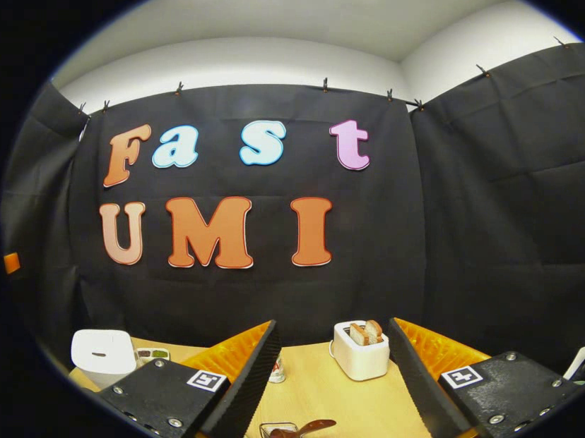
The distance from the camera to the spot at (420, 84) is 1403 millimetres.
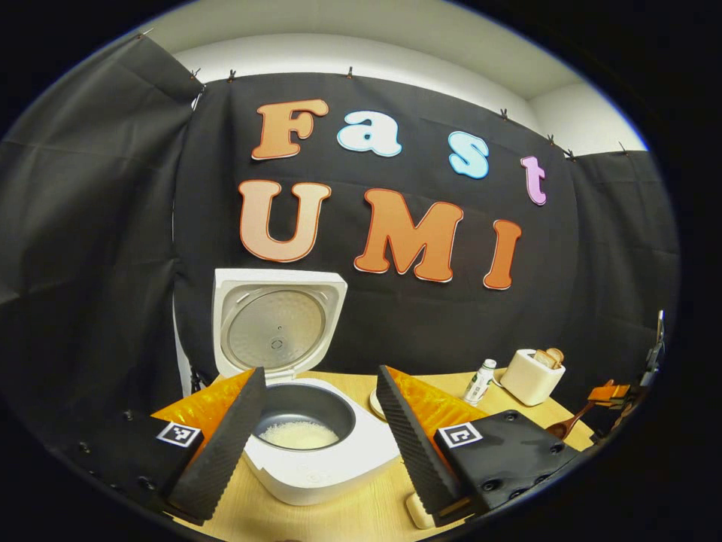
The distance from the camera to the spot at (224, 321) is 288 millimetres.
